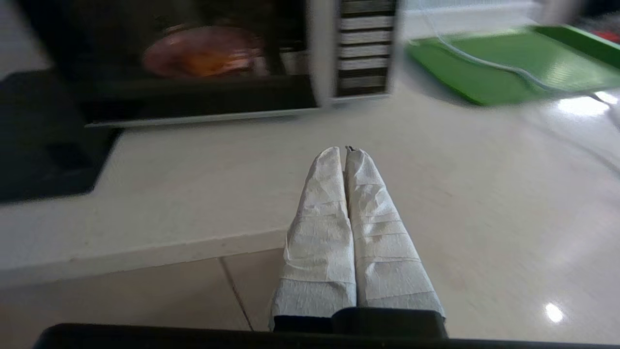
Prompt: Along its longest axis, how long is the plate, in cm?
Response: 15.9cm

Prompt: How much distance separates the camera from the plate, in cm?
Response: 42.2cm

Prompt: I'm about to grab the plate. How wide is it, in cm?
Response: 6.7cm

